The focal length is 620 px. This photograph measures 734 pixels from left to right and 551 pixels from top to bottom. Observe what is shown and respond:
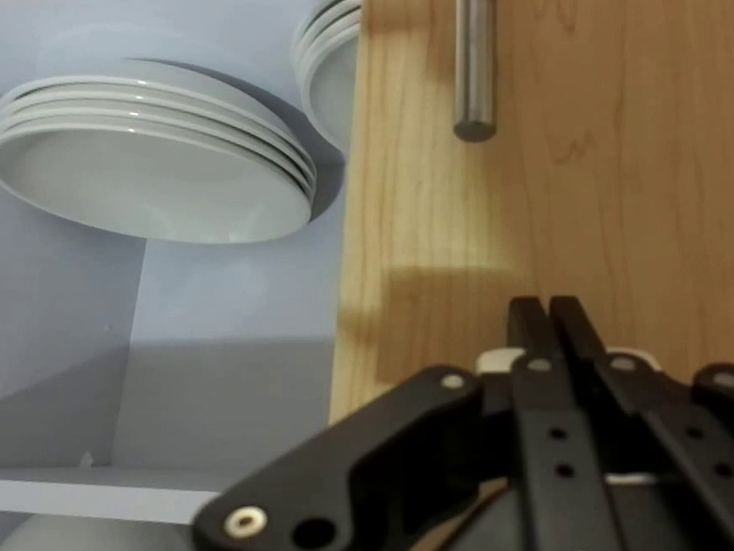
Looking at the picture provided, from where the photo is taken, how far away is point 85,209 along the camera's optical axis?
55.8cm

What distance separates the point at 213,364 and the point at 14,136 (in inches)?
10.65

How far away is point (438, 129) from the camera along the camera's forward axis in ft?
0.66

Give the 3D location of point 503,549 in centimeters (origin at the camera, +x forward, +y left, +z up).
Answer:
(8.1, -1.8, -3.6)

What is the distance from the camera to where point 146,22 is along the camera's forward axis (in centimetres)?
44.1

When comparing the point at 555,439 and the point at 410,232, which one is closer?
the point at 555,439

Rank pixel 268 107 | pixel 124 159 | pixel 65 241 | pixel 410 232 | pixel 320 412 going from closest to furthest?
pixel 410 232 → pixel 124 159 → pixel 268 107 → pixel 320 412 → pixel 65 241

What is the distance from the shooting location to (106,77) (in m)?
0.43

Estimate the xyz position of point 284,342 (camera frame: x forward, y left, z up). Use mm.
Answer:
(601, 77, -64)

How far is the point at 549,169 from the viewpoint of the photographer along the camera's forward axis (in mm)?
190

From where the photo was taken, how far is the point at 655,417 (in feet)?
0.32

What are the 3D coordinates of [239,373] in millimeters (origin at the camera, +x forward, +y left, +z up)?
(614, 121, -94)

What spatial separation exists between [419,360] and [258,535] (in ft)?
0.33

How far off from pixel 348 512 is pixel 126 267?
65.6 centimetres

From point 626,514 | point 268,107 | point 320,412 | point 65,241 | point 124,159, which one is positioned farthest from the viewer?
point 65,241

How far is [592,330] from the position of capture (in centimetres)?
14.1

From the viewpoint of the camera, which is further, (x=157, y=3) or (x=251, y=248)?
(x=251, y=248)

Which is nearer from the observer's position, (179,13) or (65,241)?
(179,13)

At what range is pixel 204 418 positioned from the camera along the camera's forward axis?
618 mm

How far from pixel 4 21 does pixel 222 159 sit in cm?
17.4

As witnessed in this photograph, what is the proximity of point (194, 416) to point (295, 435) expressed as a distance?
0.375 ft

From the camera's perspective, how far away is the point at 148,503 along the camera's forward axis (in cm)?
33.0

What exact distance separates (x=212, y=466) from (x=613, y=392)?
0.55 m
